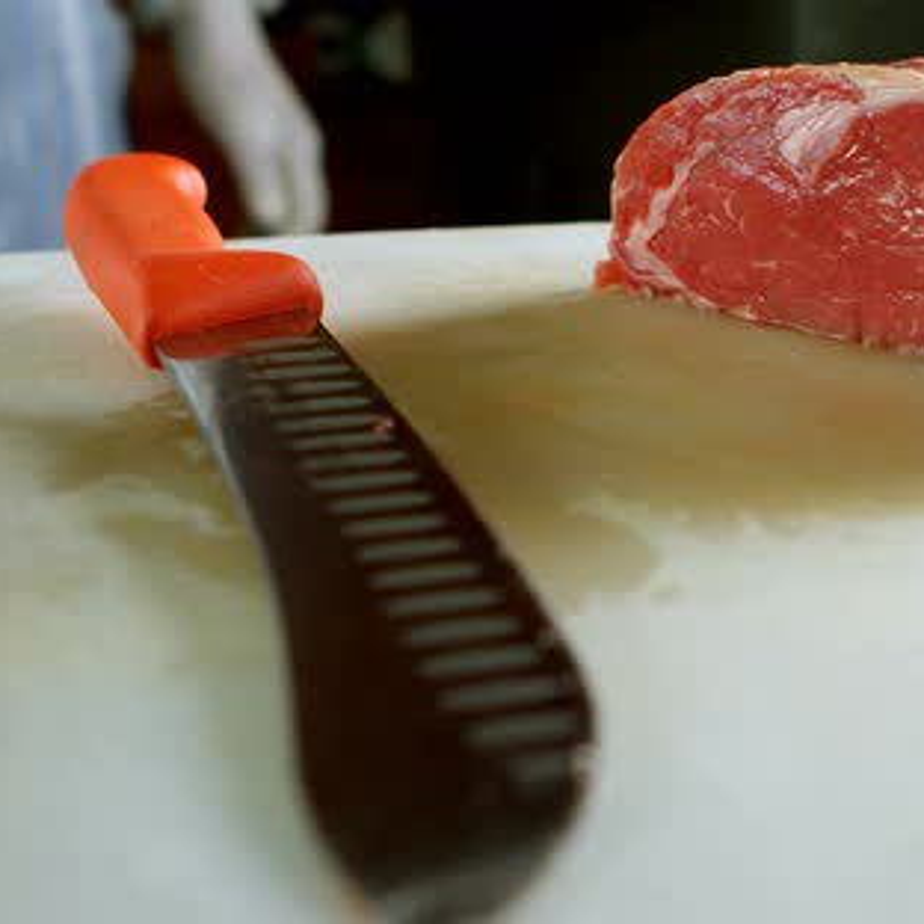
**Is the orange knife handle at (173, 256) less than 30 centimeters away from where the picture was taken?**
No.

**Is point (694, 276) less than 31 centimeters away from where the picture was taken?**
No.

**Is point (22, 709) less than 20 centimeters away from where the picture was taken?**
No.

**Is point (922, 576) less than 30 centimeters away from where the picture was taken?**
No.

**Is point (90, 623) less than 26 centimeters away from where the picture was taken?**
No.

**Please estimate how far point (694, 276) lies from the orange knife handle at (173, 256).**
0.147 meters.

